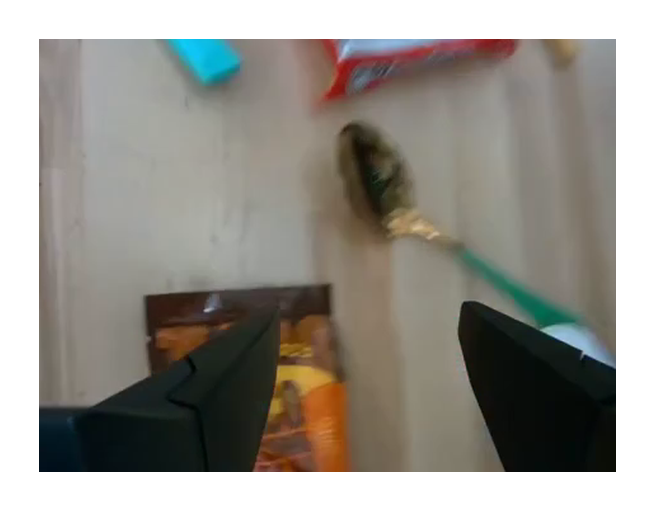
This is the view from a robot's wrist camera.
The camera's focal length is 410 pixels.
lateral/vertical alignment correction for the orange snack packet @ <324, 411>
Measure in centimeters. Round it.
1 centimetre left / 6 centimetres down

